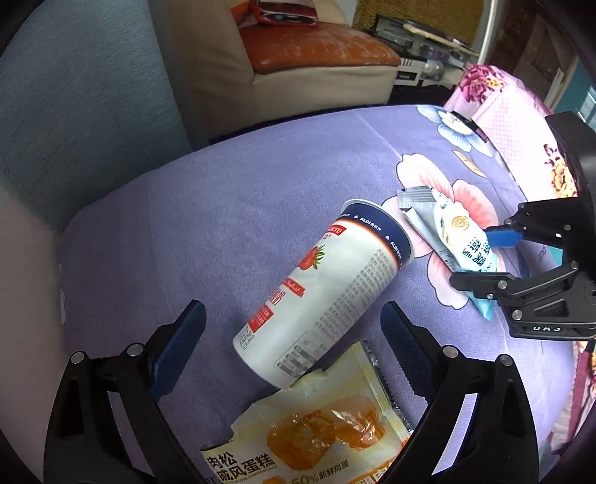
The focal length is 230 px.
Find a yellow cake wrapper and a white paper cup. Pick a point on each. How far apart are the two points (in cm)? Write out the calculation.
Yellow cake wrapper: pixel (317, 436), depth ≈ 9.6 cm
White paper cup: pixel (324, 294), depth ≈ 11.0 cm
Difference across the image ≈ 8.6 cm
Depth difference = 11.0 - 9.6 = 1.4 cm
Straight-line distance = √(difference across the image² + depth difference²) = √(8.6² + 1.4²) = 8.7 cm
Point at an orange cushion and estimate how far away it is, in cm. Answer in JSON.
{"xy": [317, 48], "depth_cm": 56.0}
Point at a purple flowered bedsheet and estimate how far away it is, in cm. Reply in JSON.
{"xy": [242, 179], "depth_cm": 19.2}
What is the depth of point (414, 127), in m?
0.241
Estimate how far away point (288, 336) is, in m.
0.105
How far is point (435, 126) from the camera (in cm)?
24.8
